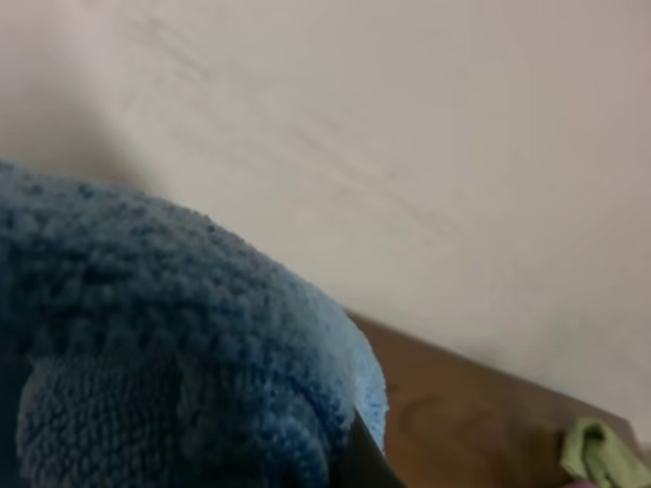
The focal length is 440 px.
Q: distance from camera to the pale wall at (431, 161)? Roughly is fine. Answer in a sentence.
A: Looking through the camera, the pale wall at (431, 161) is about 0.37 m away.
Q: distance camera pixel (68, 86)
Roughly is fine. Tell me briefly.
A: The distance from the camera to pixel (68, 86) is 0.28 m.
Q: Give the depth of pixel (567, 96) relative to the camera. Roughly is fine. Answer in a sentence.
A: The distance from the camera to pixel (567, 96) comes out to 0.34 m.
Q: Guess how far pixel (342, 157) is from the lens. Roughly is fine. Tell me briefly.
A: The depth of pixel (342, 157) is 0.35 m.
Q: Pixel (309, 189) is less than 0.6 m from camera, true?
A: Yes
